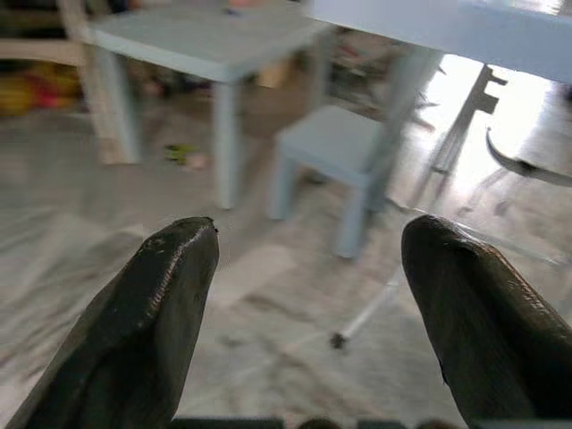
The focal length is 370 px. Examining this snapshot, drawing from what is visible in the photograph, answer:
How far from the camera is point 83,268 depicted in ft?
3.033

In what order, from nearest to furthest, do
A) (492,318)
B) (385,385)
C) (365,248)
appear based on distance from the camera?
(492,318)
(385,385)
(365,248)

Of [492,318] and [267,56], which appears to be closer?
[492,318]

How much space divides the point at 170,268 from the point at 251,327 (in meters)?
0.839

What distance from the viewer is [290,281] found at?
944 mm

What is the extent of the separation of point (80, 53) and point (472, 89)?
3.641ft

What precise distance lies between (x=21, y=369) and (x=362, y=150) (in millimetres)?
920

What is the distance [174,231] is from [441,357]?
2.60 inches

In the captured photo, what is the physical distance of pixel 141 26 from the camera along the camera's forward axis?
1.008 meters

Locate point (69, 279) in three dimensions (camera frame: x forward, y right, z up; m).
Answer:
(0.901, -0.545, -0.160)

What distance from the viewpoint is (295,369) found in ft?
2.688

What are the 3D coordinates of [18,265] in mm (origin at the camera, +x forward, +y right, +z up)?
(917, -684, -128)

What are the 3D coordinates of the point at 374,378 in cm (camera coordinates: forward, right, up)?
(81.7, 19.6, -36.8)

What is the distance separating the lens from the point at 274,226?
1.076 metres

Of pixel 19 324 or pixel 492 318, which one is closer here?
pixel 492 318

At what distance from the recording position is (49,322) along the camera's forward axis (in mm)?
834

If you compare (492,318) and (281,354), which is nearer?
(492,318)

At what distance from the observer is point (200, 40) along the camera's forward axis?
96.2 centimetres

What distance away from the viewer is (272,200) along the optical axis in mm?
1070

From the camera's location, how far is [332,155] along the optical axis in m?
0.905

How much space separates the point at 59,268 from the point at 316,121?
780mm

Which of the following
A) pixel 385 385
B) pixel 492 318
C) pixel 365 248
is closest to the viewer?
pixel 492 318

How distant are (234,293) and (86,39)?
81.8cm
